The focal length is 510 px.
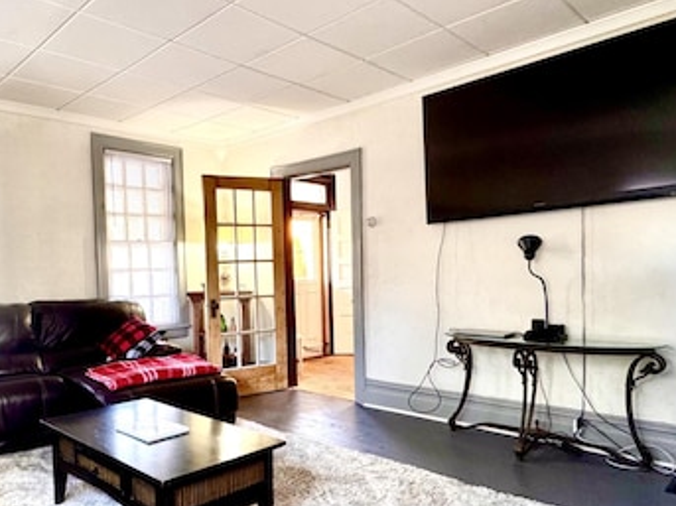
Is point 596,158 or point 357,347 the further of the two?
point 357,347

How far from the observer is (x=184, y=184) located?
5336 mm

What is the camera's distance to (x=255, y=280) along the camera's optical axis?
5.10m

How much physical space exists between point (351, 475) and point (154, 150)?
12.2 feet

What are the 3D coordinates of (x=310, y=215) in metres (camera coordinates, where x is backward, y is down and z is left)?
(-7.32, -0.49, 0.45)

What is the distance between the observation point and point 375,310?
457 cm

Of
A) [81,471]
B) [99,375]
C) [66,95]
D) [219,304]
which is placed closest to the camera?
[81,471]

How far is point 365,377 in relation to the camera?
458cm

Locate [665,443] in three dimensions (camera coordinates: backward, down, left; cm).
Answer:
(-327, 113, -185)

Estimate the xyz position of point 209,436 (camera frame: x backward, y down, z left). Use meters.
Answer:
(-2.22, 0.84, 0.59)

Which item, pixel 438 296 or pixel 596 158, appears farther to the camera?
pixel 438 296

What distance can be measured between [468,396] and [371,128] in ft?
7.62

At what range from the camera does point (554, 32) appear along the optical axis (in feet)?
12.0

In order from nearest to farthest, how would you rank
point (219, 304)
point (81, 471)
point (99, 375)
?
point (81, 471) → point (99, 375) → point (219, 304)

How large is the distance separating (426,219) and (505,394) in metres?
1.43

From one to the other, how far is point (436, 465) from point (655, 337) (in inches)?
58.1

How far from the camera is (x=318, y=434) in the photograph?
3.64m

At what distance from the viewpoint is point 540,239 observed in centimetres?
369

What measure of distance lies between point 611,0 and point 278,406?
3.58 meters

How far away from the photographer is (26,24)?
9.20ft

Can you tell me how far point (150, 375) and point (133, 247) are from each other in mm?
1913

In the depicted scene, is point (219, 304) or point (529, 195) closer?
point (529, 195)

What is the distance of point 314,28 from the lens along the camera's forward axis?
10.6 ft
